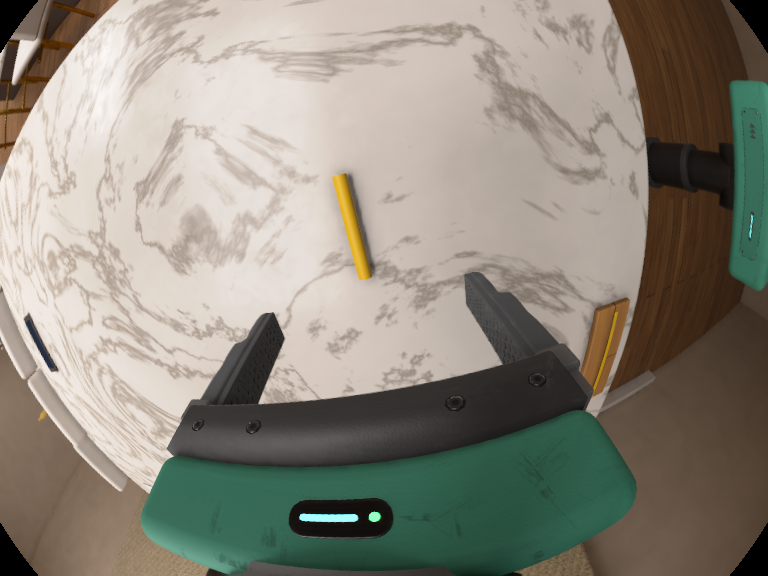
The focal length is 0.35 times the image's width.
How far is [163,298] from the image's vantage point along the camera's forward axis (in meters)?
0.325

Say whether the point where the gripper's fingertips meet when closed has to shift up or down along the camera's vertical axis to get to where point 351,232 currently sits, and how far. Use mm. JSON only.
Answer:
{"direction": "up", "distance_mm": 71}

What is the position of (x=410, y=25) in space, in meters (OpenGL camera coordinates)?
(0.030, 0.295, -0.202)

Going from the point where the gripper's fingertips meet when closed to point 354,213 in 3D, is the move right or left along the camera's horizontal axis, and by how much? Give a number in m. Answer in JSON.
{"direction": "left", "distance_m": 0.023}

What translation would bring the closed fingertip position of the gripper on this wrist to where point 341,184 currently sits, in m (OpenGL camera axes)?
(-0.036, 0.119, -0.112)

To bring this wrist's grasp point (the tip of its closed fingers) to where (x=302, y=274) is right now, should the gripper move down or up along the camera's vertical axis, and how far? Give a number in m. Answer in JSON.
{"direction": "up", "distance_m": 0.028}

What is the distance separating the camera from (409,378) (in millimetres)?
391

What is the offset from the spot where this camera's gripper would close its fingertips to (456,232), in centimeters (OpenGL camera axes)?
(9.3, 7.7, -15.3)

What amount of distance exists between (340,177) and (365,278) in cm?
11.5

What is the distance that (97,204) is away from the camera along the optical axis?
25.2 cm

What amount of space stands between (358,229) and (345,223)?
16 millimetres

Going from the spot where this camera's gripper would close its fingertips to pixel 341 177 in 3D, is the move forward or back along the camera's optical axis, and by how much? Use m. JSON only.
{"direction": "forward", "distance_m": 0.110}

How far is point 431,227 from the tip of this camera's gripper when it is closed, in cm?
18.1

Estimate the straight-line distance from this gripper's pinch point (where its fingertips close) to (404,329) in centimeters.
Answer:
21.1

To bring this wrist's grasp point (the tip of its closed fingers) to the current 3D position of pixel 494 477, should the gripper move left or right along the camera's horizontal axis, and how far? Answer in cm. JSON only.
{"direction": "right", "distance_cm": 2.8}

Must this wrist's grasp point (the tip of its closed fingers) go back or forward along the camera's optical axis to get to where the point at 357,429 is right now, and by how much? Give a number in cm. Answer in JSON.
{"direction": "back", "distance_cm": 9.8}

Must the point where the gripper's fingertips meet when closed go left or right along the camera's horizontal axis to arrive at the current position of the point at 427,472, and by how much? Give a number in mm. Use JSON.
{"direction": "right", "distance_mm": 16}

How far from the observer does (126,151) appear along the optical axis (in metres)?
0.229

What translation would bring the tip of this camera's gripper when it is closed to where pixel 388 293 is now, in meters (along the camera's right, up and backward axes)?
(0.014, 0.005, -0.181)

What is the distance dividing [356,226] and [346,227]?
0.011m
